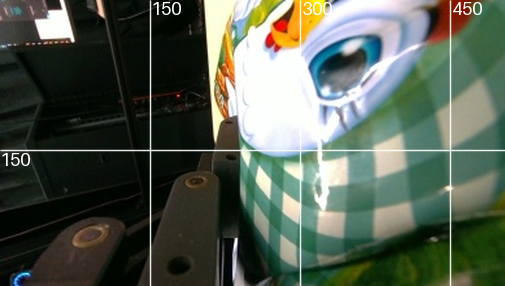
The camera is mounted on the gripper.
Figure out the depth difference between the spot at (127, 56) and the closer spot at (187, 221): 5.2 feet
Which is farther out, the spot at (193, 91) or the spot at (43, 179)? the spot at (193, 91)
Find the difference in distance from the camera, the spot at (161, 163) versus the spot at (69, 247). 4.6 feet
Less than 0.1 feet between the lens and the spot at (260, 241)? no
